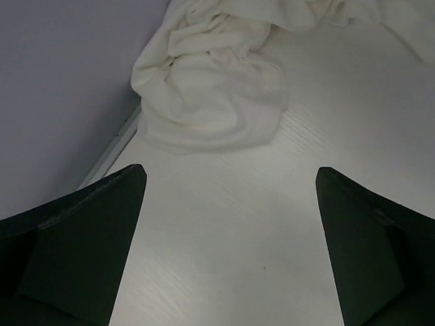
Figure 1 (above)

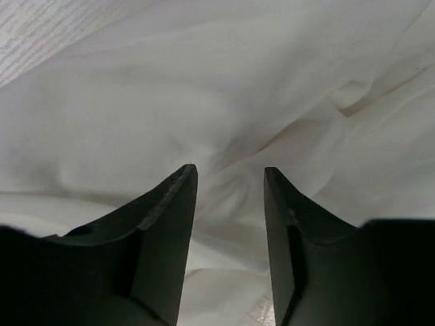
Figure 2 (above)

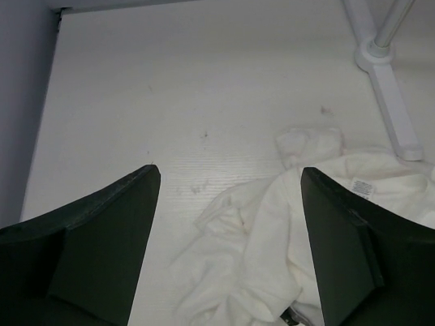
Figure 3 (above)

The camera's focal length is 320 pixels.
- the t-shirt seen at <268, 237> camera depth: 389 millimeters.
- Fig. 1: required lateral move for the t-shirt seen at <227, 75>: Left.
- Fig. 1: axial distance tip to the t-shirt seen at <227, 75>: 190 millimeters.
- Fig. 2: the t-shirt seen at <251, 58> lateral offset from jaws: 11 millimeters to the right.
